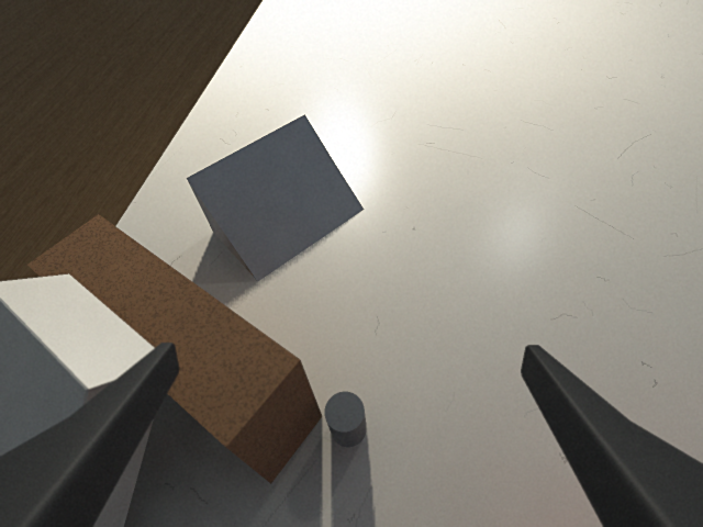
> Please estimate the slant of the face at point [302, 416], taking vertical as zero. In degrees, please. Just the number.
0
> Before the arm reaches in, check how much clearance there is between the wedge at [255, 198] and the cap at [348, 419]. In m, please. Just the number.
0.097
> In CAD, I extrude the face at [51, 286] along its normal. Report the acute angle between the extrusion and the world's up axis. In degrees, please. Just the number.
42
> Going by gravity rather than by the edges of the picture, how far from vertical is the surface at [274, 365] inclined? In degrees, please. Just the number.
90
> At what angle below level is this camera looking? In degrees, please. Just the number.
53
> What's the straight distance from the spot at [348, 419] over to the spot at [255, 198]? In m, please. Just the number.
0.150
